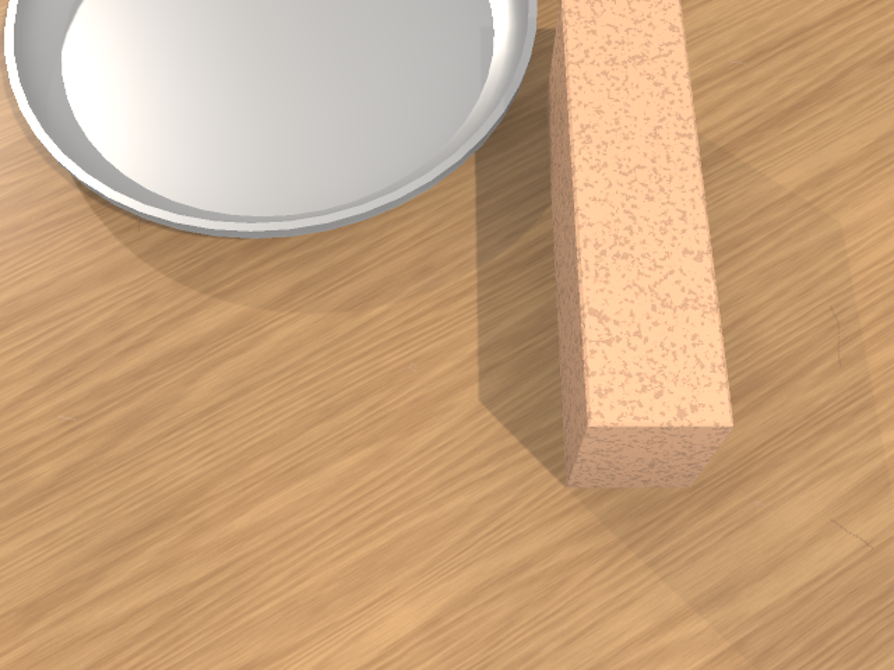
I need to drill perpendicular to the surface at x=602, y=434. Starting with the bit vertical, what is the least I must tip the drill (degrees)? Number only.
90
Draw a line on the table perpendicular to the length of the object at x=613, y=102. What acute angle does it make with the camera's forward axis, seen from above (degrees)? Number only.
90
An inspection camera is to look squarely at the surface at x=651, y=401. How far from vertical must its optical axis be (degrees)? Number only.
0
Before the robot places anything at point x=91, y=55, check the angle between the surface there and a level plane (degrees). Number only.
0
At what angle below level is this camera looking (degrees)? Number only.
65
